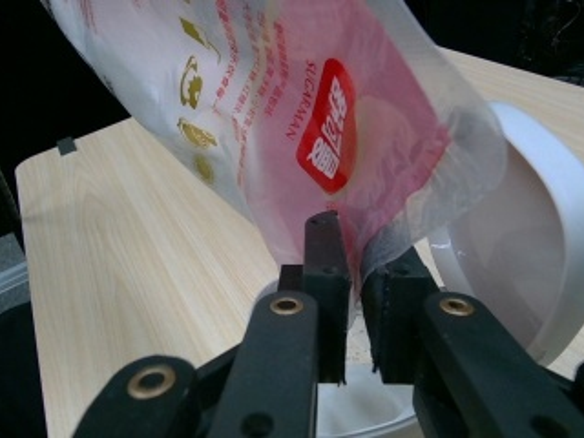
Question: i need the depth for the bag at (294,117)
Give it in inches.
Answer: 4.8 inches

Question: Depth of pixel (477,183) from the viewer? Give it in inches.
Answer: 3.0 inches

